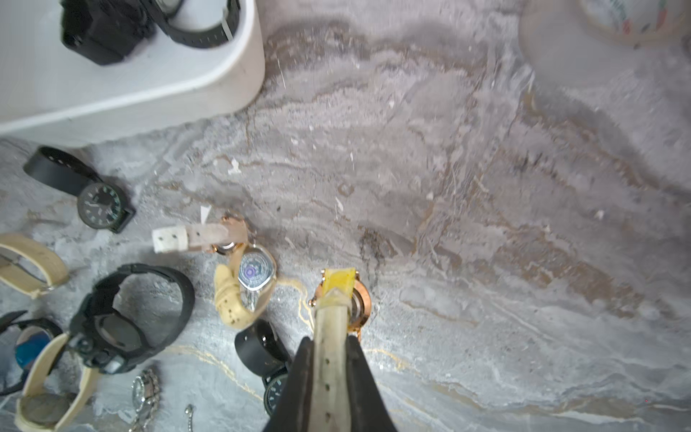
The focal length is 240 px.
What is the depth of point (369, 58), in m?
0.23
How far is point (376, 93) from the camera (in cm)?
23.2
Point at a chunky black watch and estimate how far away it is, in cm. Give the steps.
Pixel: (109, 341)
Edge pixels: (105, 277), (156, 353)
Apparent size = √((156 - 105)² + (353 - 277)²) = 92 px
Physical size ≈ 7.5 cm
Distance from the camera = focal length × physical size / apparent size = 240 × 7.5 / 92 = 19.6 cm
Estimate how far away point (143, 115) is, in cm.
19.6
